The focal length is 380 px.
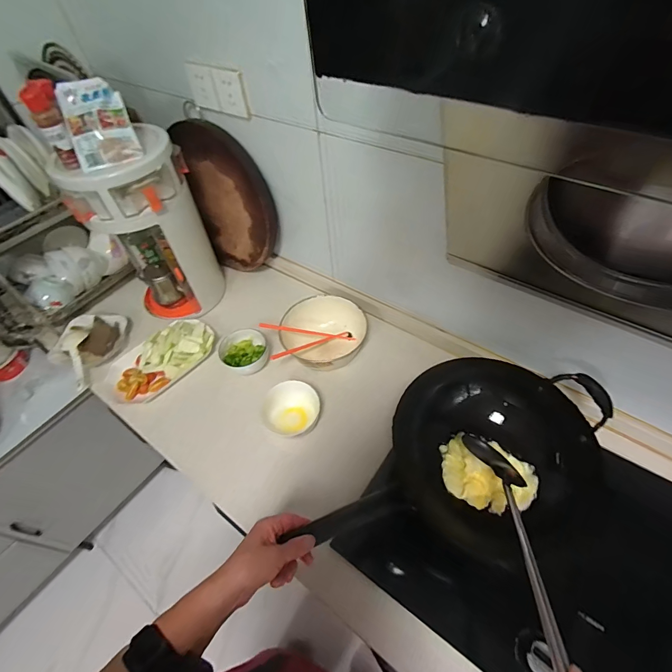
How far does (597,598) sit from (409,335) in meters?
0.585

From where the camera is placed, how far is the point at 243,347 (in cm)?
89.9

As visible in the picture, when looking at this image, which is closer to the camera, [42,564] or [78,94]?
[78,94]

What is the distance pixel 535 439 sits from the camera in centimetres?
65.0

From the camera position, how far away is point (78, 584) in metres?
1.230

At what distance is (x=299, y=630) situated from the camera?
3.831 ft

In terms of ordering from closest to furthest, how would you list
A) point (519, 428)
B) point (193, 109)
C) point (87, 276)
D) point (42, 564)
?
point (519, 428), point (193, 109), point (87, 276), point (42, 564)

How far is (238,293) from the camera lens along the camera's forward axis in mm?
1088

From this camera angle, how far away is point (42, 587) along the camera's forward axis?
1230 millimetres

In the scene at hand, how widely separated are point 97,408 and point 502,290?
1.069 metres

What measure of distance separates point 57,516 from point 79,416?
32.0 cm

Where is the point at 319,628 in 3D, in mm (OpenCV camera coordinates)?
(-51, 919, 1176)

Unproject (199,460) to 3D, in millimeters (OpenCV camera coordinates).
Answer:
(-293, 269, 809)

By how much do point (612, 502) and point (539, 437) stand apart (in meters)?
0.149

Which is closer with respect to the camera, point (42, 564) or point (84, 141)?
point (84, 141)

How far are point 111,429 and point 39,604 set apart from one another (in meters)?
0.666

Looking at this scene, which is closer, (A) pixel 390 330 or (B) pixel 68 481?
(A) pixel 390 330

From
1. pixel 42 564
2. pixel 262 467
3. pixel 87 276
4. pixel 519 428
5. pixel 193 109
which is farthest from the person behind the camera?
pixel 42 564

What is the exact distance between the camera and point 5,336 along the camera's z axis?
928mm

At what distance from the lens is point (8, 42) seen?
0.859 metres

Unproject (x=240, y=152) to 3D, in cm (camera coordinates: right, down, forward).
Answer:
(-21.7, -41.8, 85.5)

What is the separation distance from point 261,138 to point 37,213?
533mm

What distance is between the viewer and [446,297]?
866mm
